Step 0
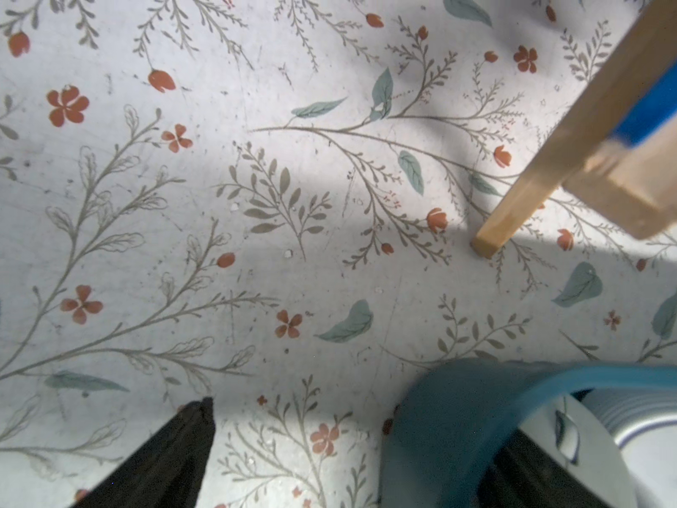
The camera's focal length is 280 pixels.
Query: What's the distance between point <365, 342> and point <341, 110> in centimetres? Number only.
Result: 10.7
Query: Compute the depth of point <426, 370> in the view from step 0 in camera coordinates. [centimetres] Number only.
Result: 13.7
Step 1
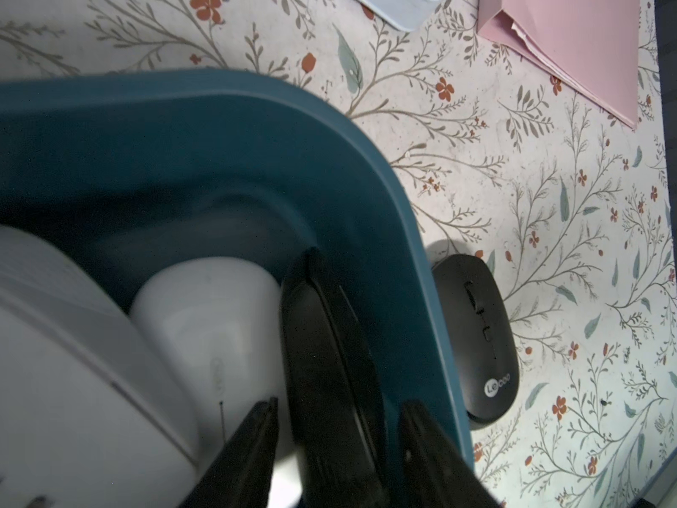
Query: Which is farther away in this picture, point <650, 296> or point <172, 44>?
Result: point <650, 296>
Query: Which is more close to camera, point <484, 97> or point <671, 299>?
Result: point <484, 97>
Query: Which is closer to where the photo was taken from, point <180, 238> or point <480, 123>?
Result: point <180, 238>
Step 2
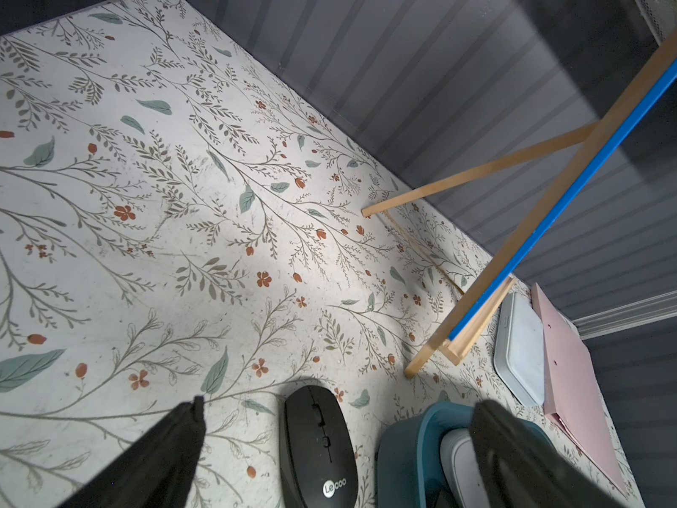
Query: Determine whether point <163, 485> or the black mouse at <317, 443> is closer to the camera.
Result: point <163, 485>
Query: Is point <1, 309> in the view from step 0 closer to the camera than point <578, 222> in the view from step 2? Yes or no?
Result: yes
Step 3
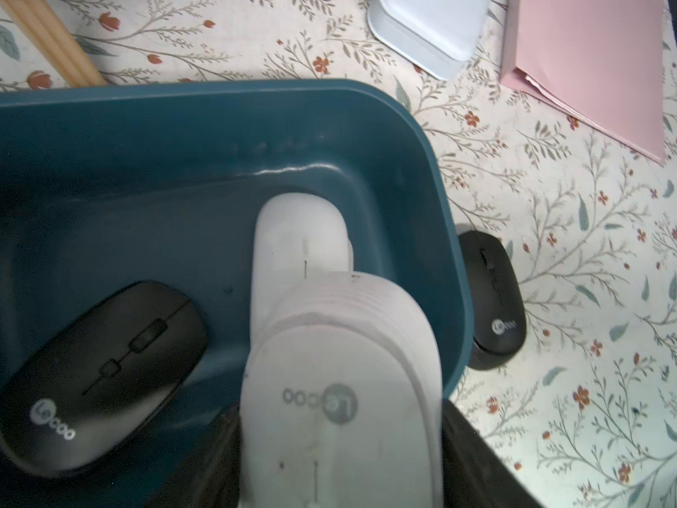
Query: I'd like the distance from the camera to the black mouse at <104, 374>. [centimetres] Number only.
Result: 12.8
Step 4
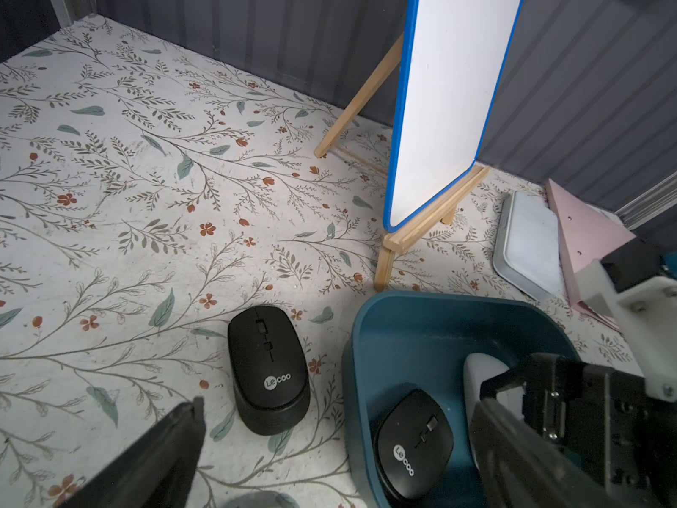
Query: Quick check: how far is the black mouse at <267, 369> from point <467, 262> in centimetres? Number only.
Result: 31.7
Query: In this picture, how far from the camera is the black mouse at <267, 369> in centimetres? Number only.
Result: 22.1
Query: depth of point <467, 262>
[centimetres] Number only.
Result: 41.3
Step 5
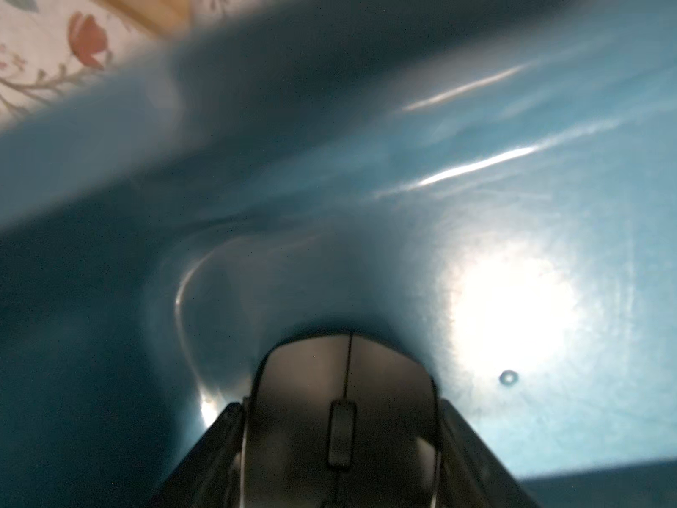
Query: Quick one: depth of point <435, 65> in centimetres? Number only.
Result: 7.0
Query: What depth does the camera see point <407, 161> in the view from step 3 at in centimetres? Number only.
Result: 16.2
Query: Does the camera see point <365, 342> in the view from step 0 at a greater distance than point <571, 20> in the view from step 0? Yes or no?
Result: no
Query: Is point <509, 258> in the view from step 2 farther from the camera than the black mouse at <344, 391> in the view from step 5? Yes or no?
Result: yes
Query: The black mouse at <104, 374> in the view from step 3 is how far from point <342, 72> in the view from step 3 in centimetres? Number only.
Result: 23.2
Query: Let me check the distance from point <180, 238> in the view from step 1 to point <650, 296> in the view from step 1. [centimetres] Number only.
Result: 44.3
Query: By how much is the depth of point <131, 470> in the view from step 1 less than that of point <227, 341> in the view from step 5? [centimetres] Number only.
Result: 3.1
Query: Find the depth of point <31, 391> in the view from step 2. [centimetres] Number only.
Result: 16.3
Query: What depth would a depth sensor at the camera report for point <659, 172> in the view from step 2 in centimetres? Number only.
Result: 50.7
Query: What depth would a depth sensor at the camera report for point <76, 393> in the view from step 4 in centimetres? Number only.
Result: 19.8
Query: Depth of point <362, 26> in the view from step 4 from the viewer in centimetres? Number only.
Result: 47.0
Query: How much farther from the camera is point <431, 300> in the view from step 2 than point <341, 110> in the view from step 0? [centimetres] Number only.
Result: 29.8
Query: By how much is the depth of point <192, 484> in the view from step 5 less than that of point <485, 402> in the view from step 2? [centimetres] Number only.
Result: 2.8
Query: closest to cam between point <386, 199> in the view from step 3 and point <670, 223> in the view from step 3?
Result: point <386, 199> in the view from step 3
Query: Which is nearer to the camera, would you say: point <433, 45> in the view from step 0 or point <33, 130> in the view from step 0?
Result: point <33, 130> in the view from step 0
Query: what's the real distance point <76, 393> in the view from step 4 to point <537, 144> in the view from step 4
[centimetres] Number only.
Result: 78.7
